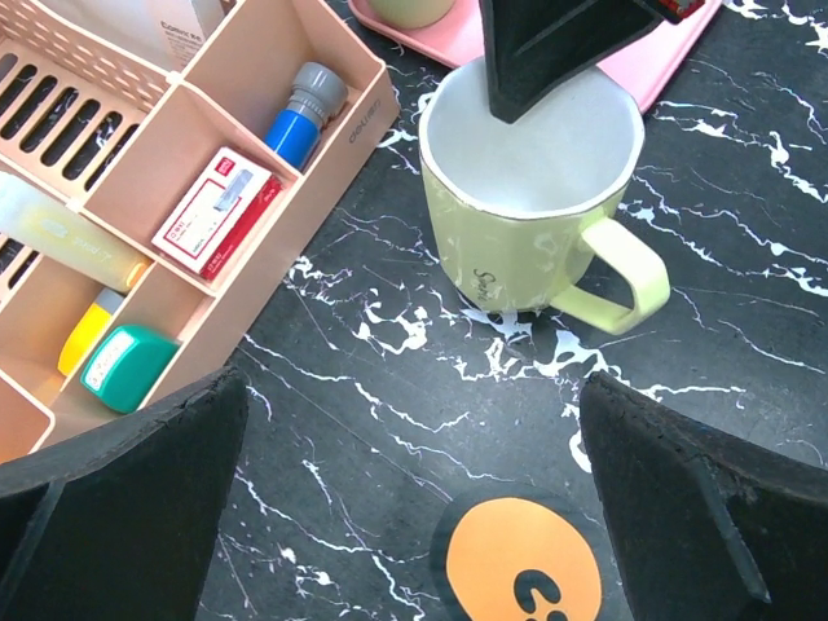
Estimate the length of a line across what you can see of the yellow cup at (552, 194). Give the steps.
Actual span ≈ 7.7 cm
Edge pixels: (430, 214), (629, 183)
Span in the image = √((629 − 430)² + (214 − 183)²) = 201 px
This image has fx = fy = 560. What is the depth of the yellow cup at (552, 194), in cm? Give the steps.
Distance from the camera = focal length × actual span ÷ span in the image = 560 × 7.7 ÷ 201 = 21.5 cm
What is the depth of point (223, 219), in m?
0.306
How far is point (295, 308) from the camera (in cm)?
32.9
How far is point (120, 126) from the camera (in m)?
0.383
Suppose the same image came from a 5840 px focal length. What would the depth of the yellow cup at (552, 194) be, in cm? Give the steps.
Distance from the camera = focal length × actual span ÷ span in the image = 5840 × 7.7 ÷ 201 = 223.7 cm
